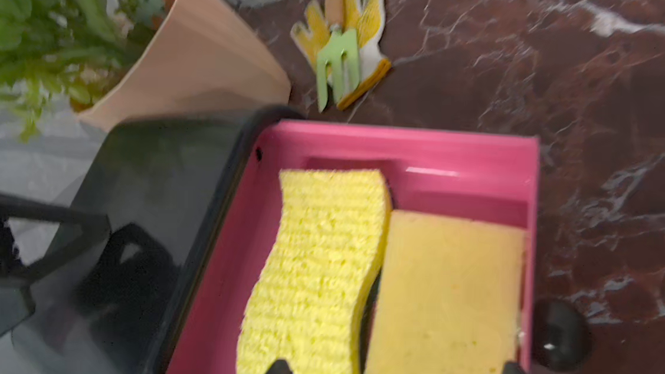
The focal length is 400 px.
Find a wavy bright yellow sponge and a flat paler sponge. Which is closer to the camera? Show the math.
Wavy bright yellow sponge: at (322, 272), depth ~ 21.4 cm
Flat paler sponge: at (443, 331), depth ~ 19.1 cm
Compare the depths: 19.1 < 21.4
Answer: flat paler sponge
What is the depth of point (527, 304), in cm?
17.2
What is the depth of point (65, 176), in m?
0.651
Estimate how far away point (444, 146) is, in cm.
22.3
